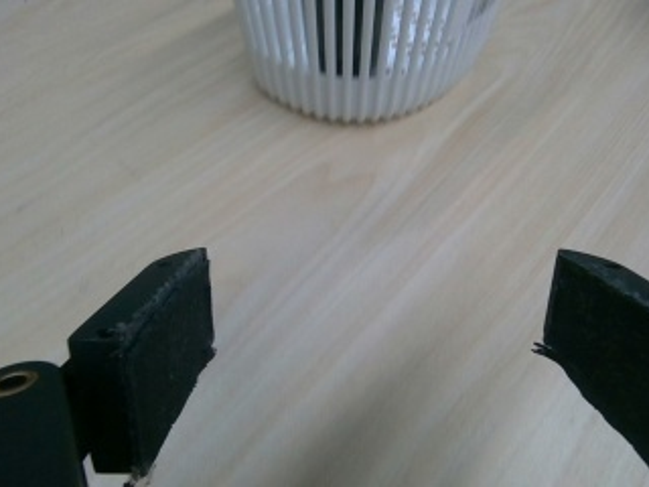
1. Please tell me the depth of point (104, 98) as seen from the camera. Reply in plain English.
Close to 9.8 inches.
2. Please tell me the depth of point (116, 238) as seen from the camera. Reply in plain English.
About 7.7 inches.
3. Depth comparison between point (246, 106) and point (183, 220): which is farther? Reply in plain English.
It's point (246, 106).
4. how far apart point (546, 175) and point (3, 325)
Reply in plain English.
I get 9.8 inches.
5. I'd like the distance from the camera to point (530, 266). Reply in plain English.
Around 7.3 inches.
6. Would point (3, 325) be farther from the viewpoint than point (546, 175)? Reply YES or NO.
NO
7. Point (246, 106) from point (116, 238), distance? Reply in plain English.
My estimate is 3.9 inches.
